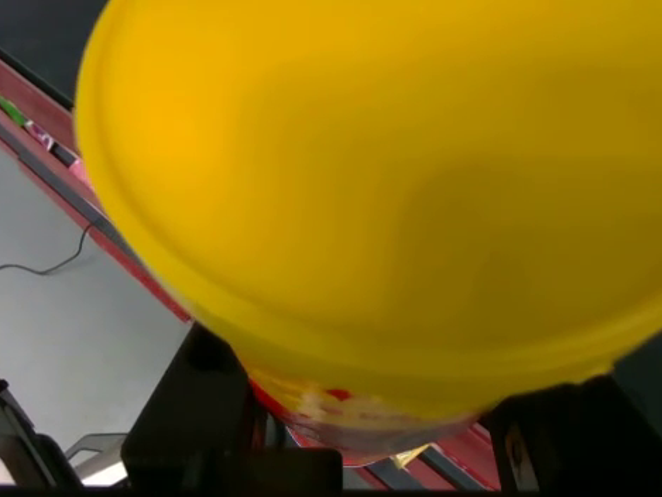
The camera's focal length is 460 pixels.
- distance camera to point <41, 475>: 0.4 m
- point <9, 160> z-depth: 1.6 m
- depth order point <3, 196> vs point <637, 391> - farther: point <3, 196>
